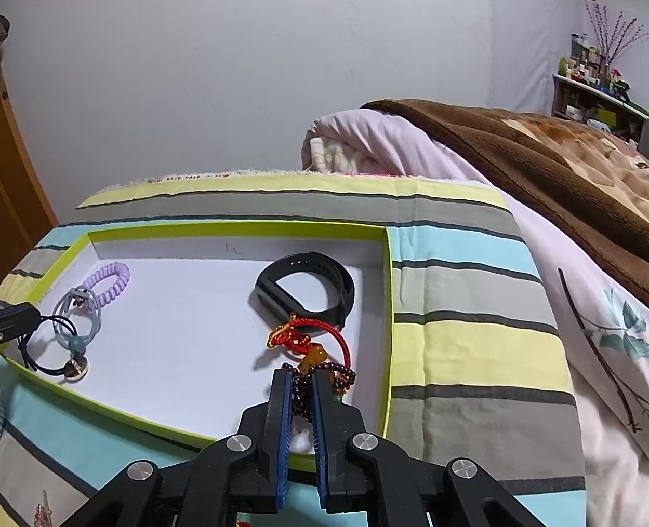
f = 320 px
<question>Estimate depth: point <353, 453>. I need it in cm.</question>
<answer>6.7 centimetres</answer>
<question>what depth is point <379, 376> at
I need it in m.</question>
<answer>0.160 metres</answer>
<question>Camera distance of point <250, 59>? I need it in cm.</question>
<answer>101.4 centimetres</answer>
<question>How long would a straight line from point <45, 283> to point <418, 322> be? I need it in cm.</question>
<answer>30.3 centimetres</answer>
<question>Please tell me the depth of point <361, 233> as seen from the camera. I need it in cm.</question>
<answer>21.6 centimetres</answer>
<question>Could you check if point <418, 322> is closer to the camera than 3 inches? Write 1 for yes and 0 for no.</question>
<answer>0</answer>
